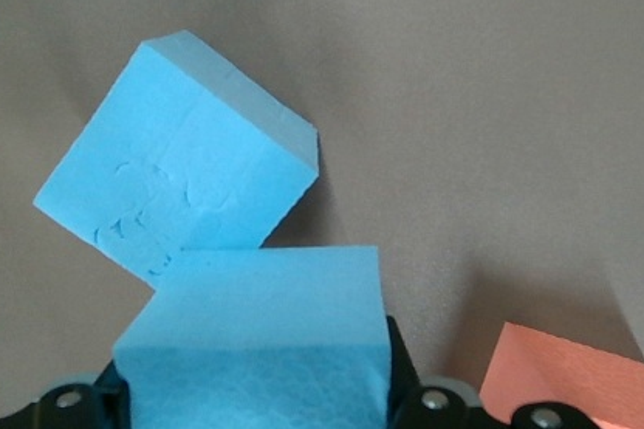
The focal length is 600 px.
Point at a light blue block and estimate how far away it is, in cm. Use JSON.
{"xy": [189, 160], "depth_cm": 16.9}
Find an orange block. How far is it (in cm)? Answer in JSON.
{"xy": [537, 366], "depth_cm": 20.5}
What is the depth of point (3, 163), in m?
0.24
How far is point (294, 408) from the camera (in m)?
0.12
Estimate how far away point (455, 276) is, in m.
0.24
